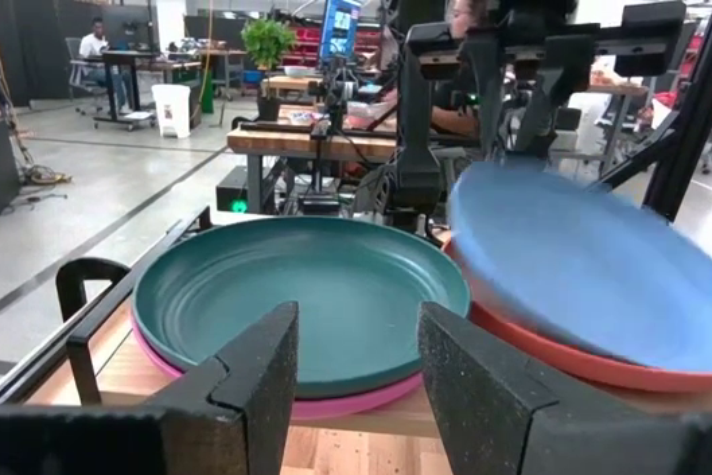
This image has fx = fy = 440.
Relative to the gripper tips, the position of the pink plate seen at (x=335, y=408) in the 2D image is lower.
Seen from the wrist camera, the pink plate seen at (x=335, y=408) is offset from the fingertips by 0.5 centimetres to the left.
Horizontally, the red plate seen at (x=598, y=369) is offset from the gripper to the right.
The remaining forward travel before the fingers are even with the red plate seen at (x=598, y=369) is 8.9 centimetres.
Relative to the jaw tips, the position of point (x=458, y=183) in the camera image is higher.
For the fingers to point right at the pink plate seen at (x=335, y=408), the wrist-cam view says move down.
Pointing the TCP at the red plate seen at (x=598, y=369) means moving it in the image down.
